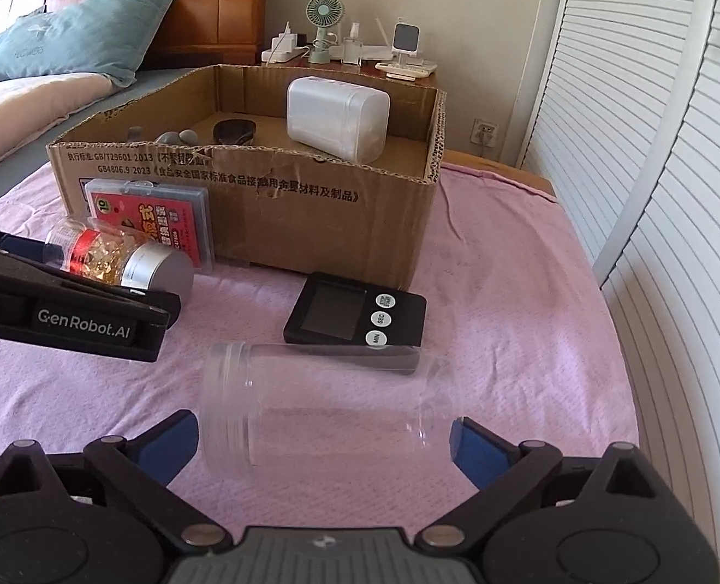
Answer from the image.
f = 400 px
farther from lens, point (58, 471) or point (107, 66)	point (107, 66)
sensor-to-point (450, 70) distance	113.2 centimetres
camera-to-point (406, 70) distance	93.6 centimetres
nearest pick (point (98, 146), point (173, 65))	point (98, 146)
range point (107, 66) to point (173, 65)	26.8 centimetres
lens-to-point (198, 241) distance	22.0 centimetres
